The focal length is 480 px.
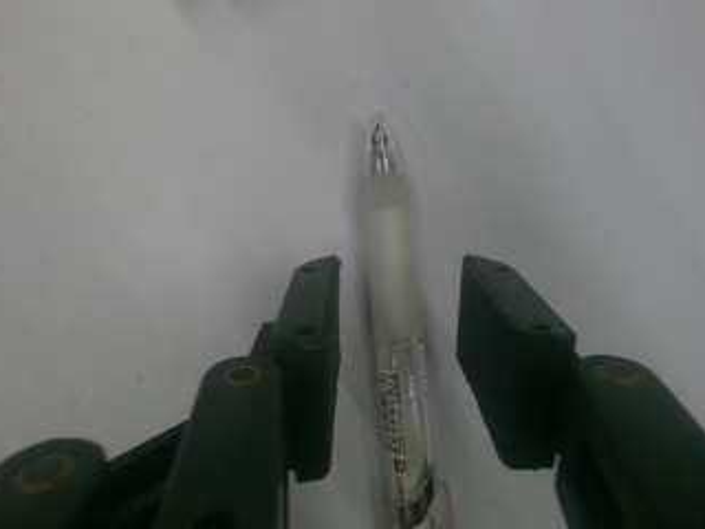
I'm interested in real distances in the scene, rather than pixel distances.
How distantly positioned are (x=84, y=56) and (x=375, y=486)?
12.9 centimetres

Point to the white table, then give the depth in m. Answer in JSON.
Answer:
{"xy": [47, 166], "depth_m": 0.114}

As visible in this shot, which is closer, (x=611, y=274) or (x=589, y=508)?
(x=589, y=508)

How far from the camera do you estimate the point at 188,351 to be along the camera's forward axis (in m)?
0.116

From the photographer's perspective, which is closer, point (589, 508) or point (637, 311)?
point (589, 508)

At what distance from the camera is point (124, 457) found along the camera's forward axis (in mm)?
63

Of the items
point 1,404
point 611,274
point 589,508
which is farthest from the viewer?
point 611,274

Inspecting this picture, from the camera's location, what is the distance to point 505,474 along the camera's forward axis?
125mm

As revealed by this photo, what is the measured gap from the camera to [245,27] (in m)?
0.122

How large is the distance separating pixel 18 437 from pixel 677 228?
0.586 ft

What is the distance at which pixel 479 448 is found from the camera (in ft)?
0.408

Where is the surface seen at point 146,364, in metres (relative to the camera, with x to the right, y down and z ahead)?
(-0.050, 0.024, 0.115)

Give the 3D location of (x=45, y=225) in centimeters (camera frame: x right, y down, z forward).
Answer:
(-7.3, -0.9, 11.3)

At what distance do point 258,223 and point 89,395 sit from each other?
0.057 metres

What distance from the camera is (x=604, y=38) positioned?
13.5 centimetres

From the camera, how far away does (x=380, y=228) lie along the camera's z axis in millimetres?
120

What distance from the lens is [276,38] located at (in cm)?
12.3

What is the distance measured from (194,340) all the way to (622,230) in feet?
0.387
